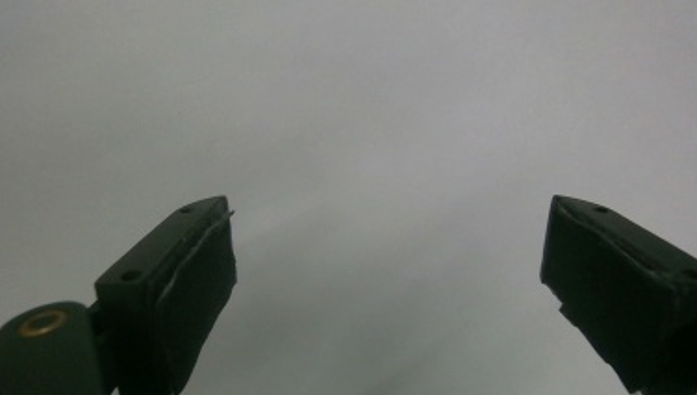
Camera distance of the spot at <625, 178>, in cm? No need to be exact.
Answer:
21 centimeters
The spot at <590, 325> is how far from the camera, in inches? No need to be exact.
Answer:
3 inches
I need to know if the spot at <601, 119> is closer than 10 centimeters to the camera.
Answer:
No
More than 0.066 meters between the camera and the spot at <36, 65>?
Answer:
Yes
